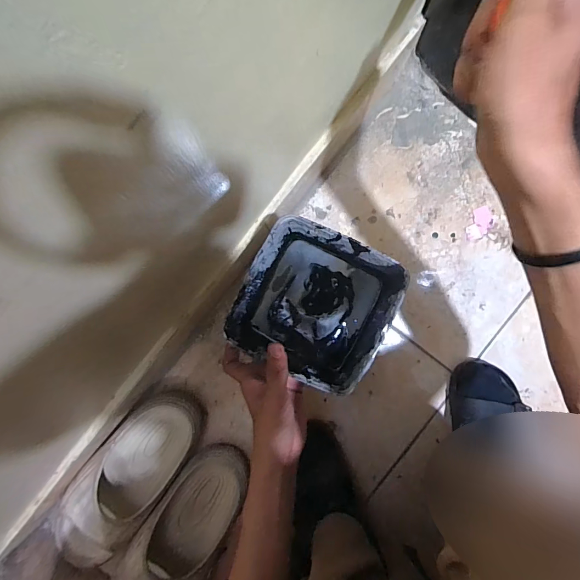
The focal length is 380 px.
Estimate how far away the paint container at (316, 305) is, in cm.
44.2
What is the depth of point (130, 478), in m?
0.525
